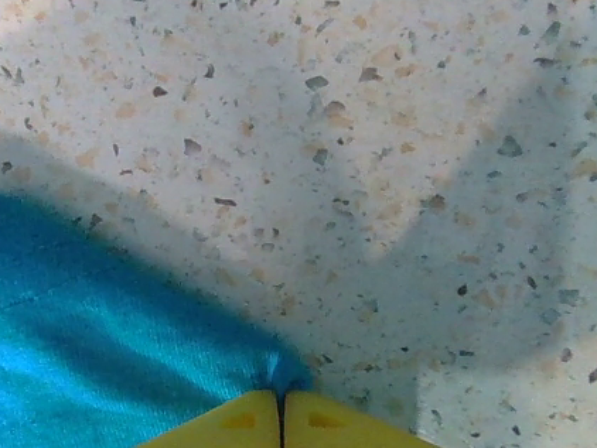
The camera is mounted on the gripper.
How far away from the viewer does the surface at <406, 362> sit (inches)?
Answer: 3.7
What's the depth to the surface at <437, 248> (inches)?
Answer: 3.5
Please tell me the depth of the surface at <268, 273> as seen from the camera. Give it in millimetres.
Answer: 91
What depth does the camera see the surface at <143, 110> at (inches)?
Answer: 3.5
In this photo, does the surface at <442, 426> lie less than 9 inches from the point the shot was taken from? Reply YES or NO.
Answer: YES
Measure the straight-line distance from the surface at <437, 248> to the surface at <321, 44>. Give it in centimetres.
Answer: 3.7
